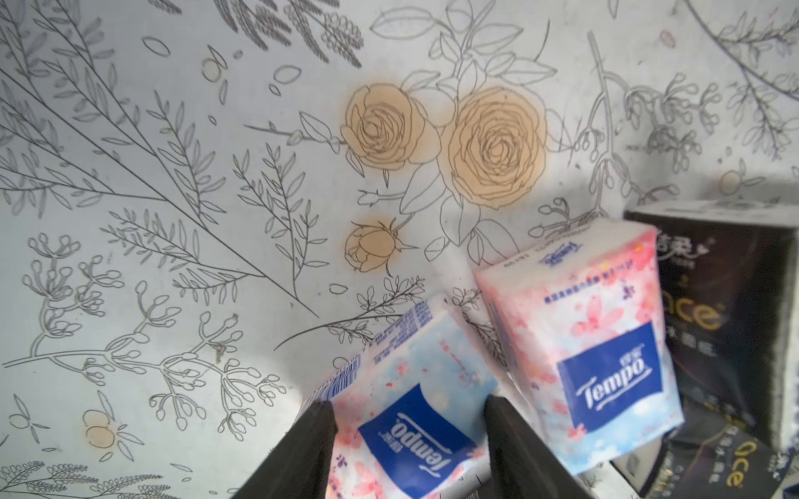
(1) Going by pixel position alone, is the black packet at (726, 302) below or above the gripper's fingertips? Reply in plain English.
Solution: In the 2D image, the black packet at (726, 302) is above the gripper's fingertips.
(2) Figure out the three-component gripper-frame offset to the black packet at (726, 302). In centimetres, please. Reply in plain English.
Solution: Relative to the gripper's fingertips, the black packet at (726, 302) is positioned 9.0cm right, 4.0cm up and 0.2cm forward.
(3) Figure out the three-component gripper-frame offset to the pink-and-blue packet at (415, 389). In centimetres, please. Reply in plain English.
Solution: Relative to the gripper's fingertips, the pink-and-blue packet at (415, 389) is positioned 0.3cm right, 1.3cm up and 0.3cm back.
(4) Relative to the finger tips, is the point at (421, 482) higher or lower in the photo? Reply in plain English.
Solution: The point at (421, 482) is lower in the photo.
